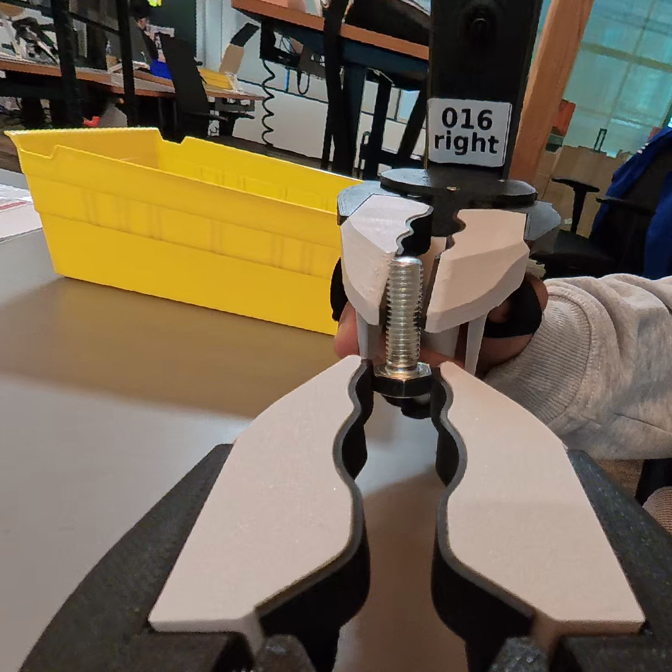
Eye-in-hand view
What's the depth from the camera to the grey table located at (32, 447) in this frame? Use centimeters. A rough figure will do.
25 cm
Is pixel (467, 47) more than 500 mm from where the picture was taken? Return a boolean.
false
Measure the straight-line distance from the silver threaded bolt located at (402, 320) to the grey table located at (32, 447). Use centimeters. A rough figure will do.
22 cm
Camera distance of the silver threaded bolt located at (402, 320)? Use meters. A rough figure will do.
0.13 m
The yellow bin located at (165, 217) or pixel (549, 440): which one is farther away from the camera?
the yellow bin located at (165, 217)
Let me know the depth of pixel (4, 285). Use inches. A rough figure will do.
16 in
